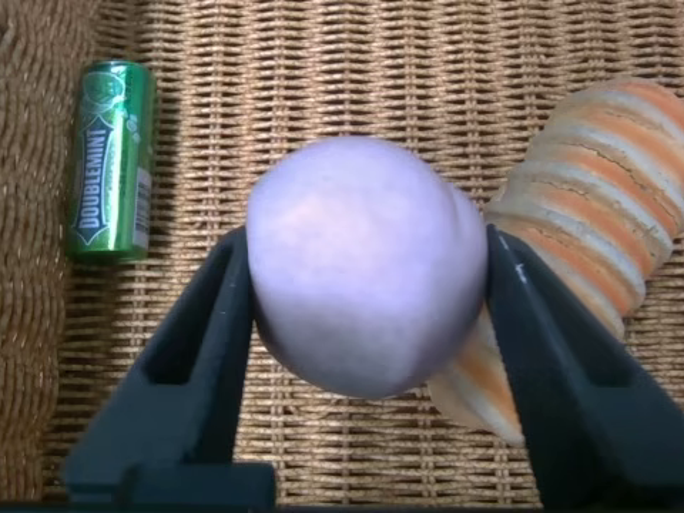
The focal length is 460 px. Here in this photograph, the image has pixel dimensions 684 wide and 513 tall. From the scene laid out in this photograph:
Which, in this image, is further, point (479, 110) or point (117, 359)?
point (479, 110)

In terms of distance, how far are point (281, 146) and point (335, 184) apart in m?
0.110

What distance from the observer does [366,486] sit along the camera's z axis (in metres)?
0.183

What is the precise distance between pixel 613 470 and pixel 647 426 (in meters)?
0.012

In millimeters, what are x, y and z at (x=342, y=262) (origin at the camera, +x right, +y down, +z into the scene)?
(0, 1, 104)

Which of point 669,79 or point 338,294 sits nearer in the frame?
point 338,294

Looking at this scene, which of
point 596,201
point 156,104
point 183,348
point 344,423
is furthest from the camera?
point 156,104

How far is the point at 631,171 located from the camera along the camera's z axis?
6.57 inches

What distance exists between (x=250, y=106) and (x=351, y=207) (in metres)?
0.131

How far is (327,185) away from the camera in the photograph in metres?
0.111

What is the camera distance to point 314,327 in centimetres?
10.7

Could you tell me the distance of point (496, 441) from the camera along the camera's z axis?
0.611ft

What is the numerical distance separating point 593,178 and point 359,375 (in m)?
0.115

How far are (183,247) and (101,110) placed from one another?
0.215 ft

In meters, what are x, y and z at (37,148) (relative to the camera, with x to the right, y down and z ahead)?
(-0.115, -0.041, 0.172)

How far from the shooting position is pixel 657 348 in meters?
0.197

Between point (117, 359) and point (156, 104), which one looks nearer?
point (117, 359)

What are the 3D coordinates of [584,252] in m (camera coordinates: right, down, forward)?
(0.085, -0.001, 0.163)

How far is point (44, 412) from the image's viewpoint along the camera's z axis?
17.4 cm

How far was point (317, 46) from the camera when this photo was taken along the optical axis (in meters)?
0.222

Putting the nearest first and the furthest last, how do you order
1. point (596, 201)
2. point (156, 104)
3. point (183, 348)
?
point (183, 348)
point (596, 201)
point (156, 104)

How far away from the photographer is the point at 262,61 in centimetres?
22.0

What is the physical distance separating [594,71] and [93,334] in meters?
0.257
